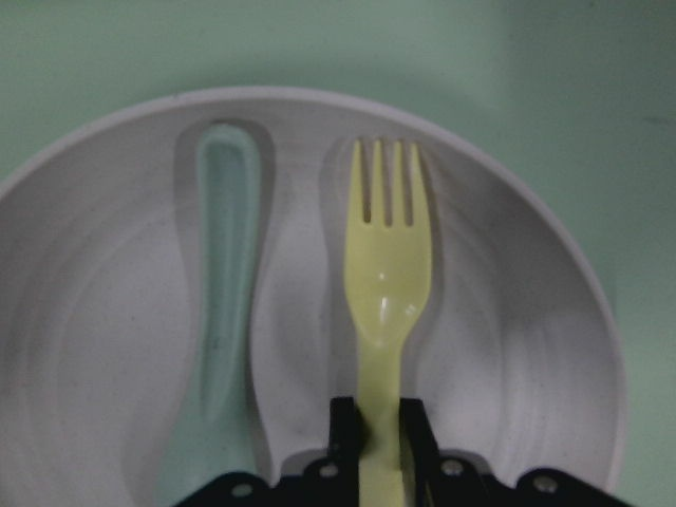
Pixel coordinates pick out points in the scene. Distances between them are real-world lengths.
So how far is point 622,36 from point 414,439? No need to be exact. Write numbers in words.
Thirteen centimetres
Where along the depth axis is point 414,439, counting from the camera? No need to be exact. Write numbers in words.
Thirteen centimetres
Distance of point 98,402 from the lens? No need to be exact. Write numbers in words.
Sixteen centimetres
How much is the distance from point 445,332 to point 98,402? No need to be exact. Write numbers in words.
Eleven centimetres
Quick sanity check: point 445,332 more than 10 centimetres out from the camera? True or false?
True
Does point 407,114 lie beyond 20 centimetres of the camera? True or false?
False
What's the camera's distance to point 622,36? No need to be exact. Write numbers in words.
Fourteen centimetres
